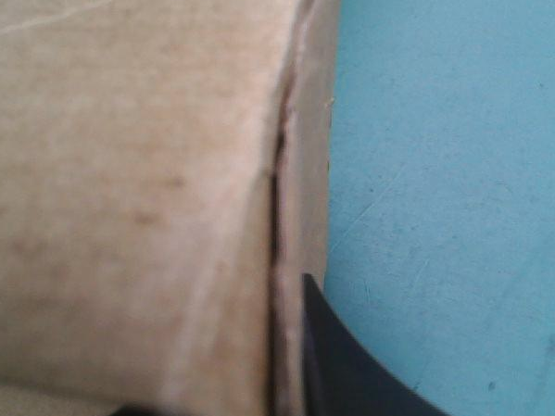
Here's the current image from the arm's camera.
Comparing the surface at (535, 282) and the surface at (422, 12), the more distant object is the surface at (422, 12).
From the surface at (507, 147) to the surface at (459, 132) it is 0.027 m.
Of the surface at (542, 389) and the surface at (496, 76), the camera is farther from the surface at (496, 76).
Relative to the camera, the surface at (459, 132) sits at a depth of 0.269 m.
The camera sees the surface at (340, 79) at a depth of 0.284 m.
